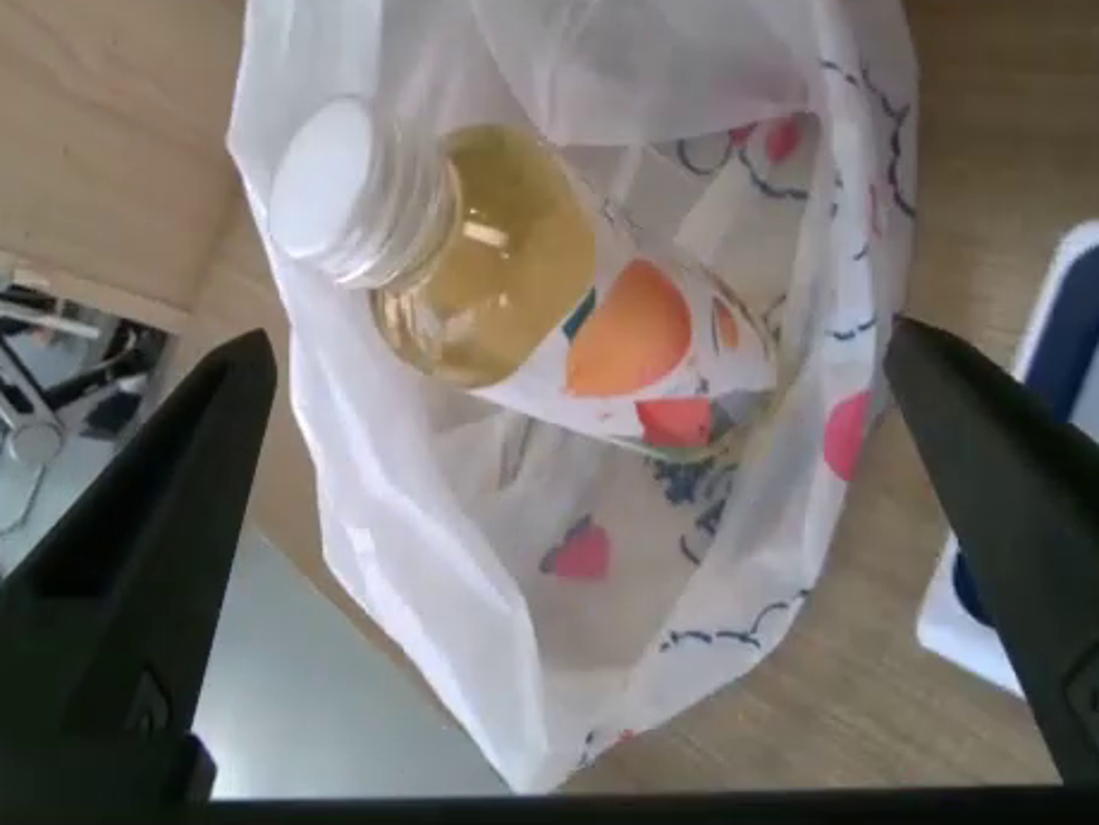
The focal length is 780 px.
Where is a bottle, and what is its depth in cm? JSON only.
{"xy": [536, 309], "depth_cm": 18.3}
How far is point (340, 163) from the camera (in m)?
0.16
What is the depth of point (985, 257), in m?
0.24
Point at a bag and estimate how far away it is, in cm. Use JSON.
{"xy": [584, 575], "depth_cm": 30.2}
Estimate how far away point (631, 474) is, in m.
0.30
